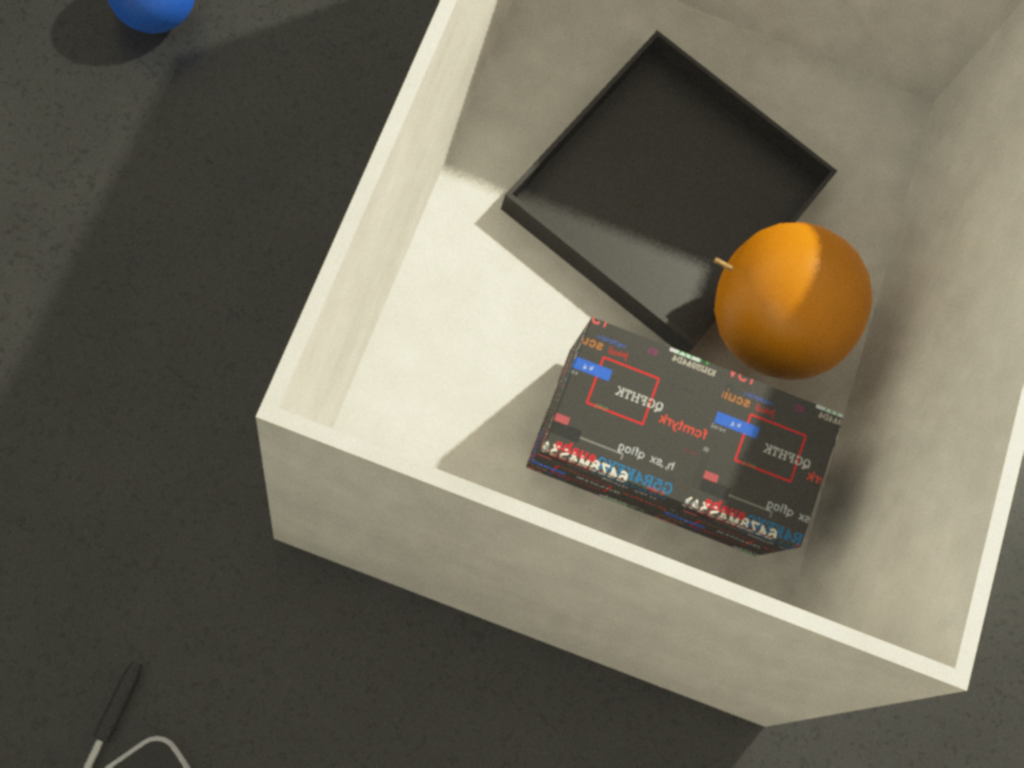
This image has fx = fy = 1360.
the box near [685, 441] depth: 626 mm
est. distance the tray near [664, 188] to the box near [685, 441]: 181 mm
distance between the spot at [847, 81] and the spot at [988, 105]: 121 mm
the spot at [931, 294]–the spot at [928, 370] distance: 55 mm
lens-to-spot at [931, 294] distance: 655 mm
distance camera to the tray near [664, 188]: 747 mm
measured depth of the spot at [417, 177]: 625 mm
